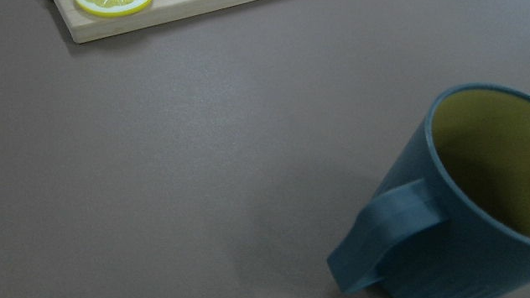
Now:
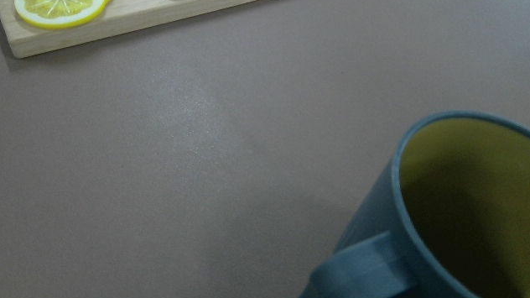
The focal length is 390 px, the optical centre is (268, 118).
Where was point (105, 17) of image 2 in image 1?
[153, 6]
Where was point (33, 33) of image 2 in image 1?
[91, 21]
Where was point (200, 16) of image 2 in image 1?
[234, 7]
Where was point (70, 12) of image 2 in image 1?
[123, 2]
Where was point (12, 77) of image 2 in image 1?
[74, 60]
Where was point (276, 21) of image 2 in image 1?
[303, 12]
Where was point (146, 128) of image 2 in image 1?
[195, 105]
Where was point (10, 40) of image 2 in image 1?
[71, 27]
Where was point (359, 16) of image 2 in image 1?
[379, 8]
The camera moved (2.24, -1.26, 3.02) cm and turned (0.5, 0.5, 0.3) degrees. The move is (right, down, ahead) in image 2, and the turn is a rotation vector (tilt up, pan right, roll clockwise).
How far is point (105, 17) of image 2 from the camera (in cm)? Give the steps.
In image 1: (153, 6)
Lens distortion: small
Corrected for the turn = (153, 6) rotated by (-0.5, -0.5, -0.3) degrees = (149, 10)
Disparity in x = 149 - 105 = 44 px
Pixels from centre = 149 - 268 = -119 px
Depth = (focal length · move right - pixels from centre · move ahead) / disparity = (390 · 2.24 - (-119) · 3.02) / 44 = (873.6 - (-359.38)) / 44 = 1232.98 / 44 = 28.0 cm
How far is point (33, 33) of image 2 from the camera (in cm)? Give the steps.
In image 1: (91, 21)
Lens distortion: small
Corrected for the turn = (91, 21) rotated by (-0.5, -0.5, -0.3) degrees = (87, 25)
Disparity in x = 87 - 33 = 54 px
Pixels from centre = 87 - 268 = -181 px
Depth = (focal length · move right - pixels from centre · move ahead) / disparity = (390 · 2.24 - (-181) · 3.02) / 54 = (873.6 - (-546.62)) / 54 = 1420.22 / 54 = 26.3 cm
